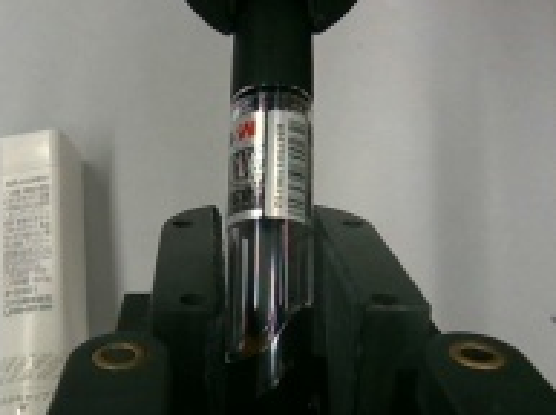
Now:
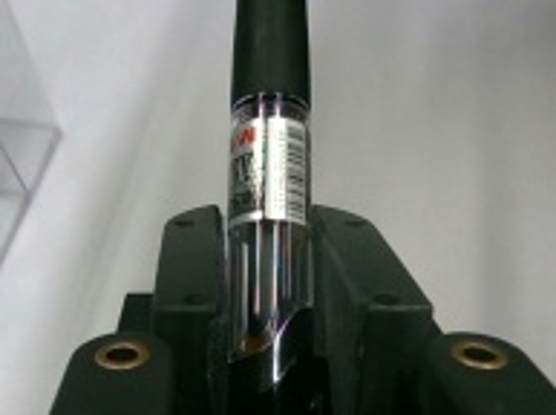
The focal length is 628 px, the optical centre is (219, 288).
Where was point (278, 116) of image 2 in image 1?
moved
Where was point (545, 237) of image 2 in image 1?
[471, 38]
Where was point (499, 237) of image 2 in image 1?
[411, 48]
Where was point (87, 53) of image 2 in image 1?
out of view
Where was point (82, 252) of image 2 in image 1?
out of view
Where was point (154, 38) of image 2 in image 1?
out of view
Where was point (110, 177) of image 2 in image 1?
out of view
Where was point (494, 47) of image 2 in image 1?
out of view
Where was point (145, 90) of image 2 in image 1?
out of view
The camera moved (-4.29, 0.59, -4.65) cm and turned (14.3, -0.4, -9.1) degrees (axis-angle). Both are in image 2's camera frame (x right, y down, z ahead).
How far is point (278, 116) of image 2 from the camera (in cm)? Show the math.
Same point in image 1: it moved, so can't triangulate
Depth by eye: about 11.6 cm
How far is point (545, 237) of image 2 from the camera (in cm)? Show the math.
Same point in image 1: (471, 38)
Lens distortion: small
With the camera's turn undone = (471, 38) rotated by (-14.3, 0.4, 9.1) degrees = (484, 245)
Parallax in x = 484 - 545 = -61 px
Pixels from centre = 484 - 219 = 265 px
Depth = (focal length * move right - pixels from centre * move ahead) / parallax = (628 * (-4.29) - 265 * (-4.65)) / (-61) = (-2694.12 - (-1232.25)) / (-61) = -1461.87 / (-61) = 24.0 cm
